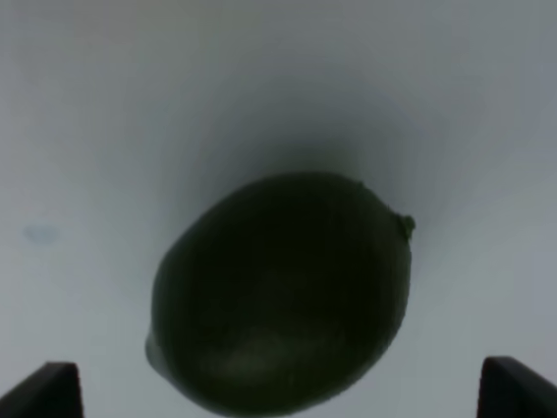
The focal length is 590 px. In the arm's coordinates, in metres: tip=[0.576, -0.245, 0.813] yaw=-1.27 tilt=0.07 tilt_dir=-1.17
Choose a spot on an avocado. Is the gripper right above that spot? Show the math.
Avocado: pixel (281, 292)
Spot straight below the gripper: (273, 335)
Error right in the picture ≈ 0.003 m
Error up in the picture ≈ 0.009 m
Picture right, in the arm's axes = (cos(yaw), sin(yaw)) = (cos(-1.27), sin(-1.27)) = (0.296, -0.955)
Picture up, in the arm's axes = (-sin(yaw), cos(yaw)) = (0.955, 0.296)
Move = error right × picture right + error up × picture up = 0.003 × (0.296, -0.955) + 0.009 × (0.955, 0.296) = (0.009, 0.000) m
New position = tip + move = (0.576, -0.245) + (0.009, 0.000) = (0.585, -0.245) m
Length of the move = √(0.009² + 0.000²) = 0.009 m
Lined up (within 0.02 m)? 0.009 < 0.02, so yes
